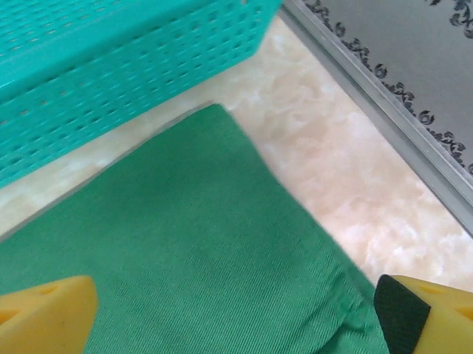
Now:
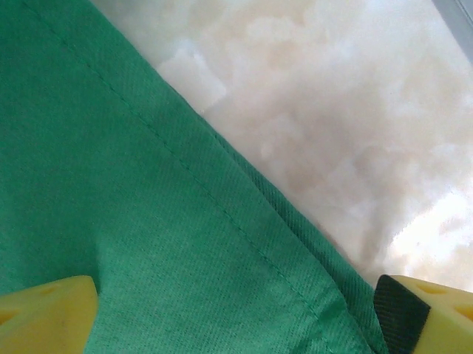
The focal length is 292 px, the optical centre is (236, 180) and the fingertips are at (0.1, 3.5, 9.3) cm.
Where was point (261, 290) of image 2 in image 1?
[299, 264]
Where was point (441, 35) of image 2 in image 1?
[390, 149]
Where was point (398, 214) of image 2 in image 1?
[376, 234]
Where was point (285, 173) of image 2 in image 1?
[313, 205]
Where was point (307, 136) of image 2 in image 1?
[324, 189]
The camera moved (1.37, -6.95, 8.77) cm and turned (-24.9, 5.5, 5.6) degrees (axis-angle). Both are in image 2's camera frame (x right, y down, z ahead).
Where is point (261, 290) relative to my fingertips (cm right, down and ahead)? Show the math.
Same point in image 1: (299, 264)
Lens distortion: small
Without the rotation = (299, 264) rotated by (24.9, -5.5, -5.6) degrees = (270, 129)
Disparity in y = 129 - 290 = -161 px
Pixels from centre = 129 - 180 = -51 px
Depth = (focal length * move down - pixels from centre * move ahead) / disparity = (292 * (-6.95) - (-51) * 8.77) / (-161) = (-2029.4 - (-447.27)) / (-161) = -1582.13 / (-161) = 9.8 cm
Right of the camera = (x - centre x) * depth / focal length = (261 - 236) * 9.8 / 292 = 0.8 cm
Down from the camera = (y - centre y) * depth / focal length = (290 - 180) * 9.8 / 292 = 3.7 cm
Offset = (right, down, depth) - fingertips = (0.8, 3.7, 9.8) - (0.1, 3.5, 9.3) = (0.7, 0.2, 0.5) cm
Would the fingertips close on that exact spot? yes
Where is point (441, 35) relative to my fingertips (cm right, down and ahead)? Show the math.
Same point in image 1: (390, 149)
Lens distortion: small
Without the rotation = (390, 149) rotated by (24.9, -5.5, -5.6) degrees = (367, -6)
Disparity in x = 367 - 441 = -74 px
Pixels from centre = 367 - 236 = 131 px
Depth = (focal length * move right - pixels from centre * move ahead) / disparity = (292 * 1.37 - 131 * 8.77) / (-74) = (400.04 - 1148.87) / (-74) = -748.83 / (-74) = 10.1 cm
Right of the camera = (x - centre x) * depth / focal length = (441 - 236) * 10.1 / 292 = 7.1 cm
Down from the camera = (y - centre y) * depth / focal length = (35 - 180) * 10.1 / 292 = -5.0 cm
Offset = (right, down, depth) - fingertips = (7.1, -5.0, 10.1) - (0.1, 3.5, 9.3) = (7.0, -8.5, 0.8) cm
Would the fingertips close on that exact spot? no
